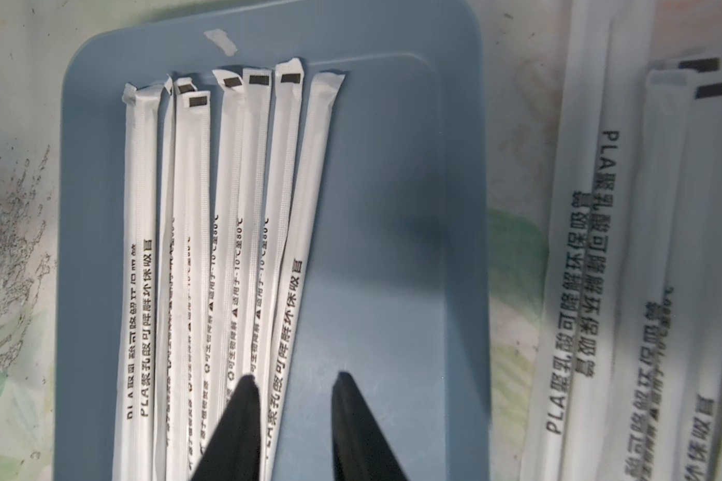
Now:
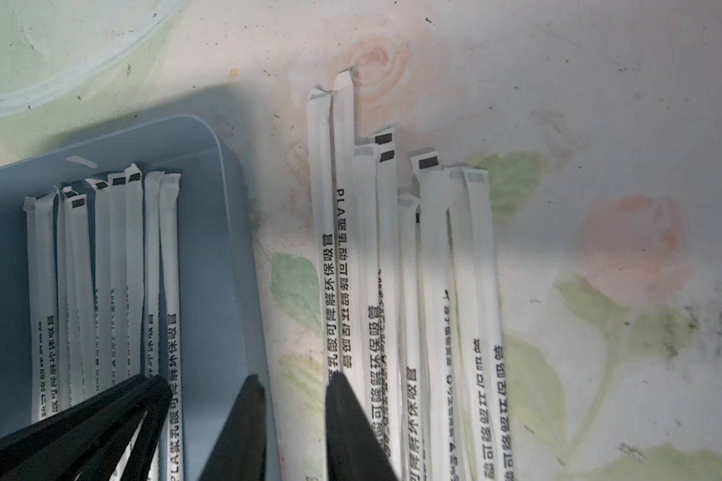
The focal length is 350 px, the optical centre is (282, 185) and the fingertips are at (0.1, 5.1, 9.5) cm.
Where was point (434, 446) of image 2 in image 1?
out of view
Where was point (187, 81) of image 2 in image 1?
out of view
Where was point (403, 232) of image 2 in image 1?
out of view
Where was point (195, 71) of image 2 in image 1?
out of view
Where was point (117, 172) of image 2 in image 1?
[256, 68]
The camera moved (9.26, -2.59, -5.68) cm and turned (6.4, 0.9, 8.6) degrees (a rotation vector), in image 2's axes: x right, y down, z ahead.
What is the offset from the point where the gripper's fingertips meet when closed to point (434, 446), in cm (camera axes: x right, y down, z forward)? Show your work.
In image 1: out of view, so can't triangulate
Estimated depth: about 17.1 cm
Right of the camera: about 7.4 cm
Down from the camera: about 11.9 cm
From the fingertips = (right, down, depth) - fingertips = (7.4, 11.9, 17.1) - (0.1, 5.1, 9.5) = (7.3, 6.8, 7.6) cm
Is that point where the fingertips would close? no
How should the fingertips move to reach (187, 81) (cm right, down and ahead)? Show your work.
In image 1: out of view, so can't triangulate
Estimated depth: about 24.5 cm
Right of the camera: about -6.7 cm
Down from the camera: about -6.8 cm
From the fingertips = (right, down, depth) - fingertips = (-6.7, -6.8, 24.5) - (0.1, 5.1, 9.5) = (-6.8, -11.9, 15.0) cm
Is that point where the fingertips would close? no
